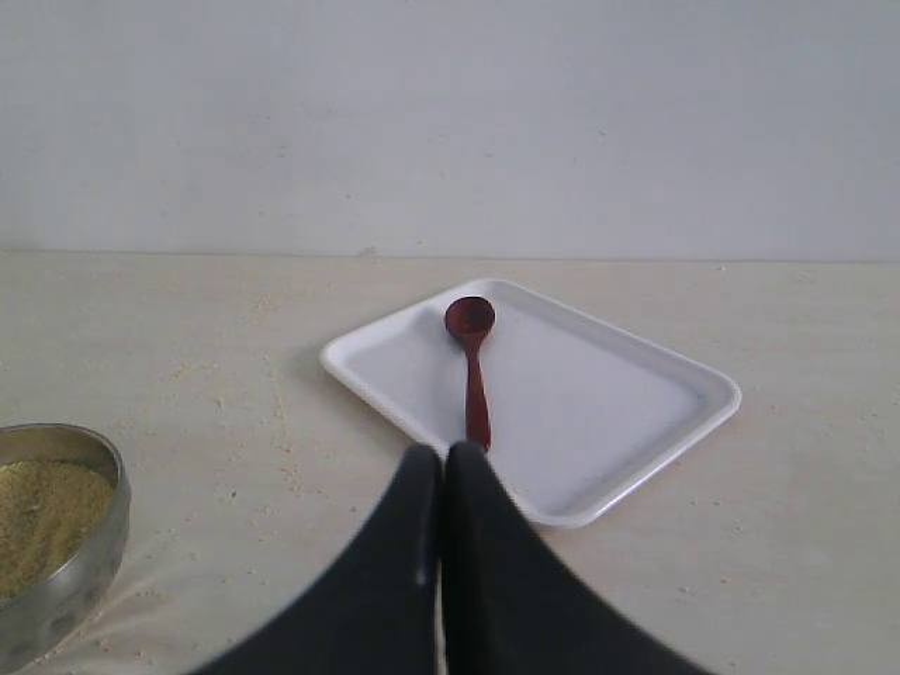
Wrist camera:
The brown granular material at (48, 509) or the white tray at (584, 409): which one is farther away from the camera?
the white tray
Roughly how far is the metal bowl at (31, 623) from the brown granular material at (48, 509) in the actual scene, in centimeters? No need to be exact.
~9 centimetres
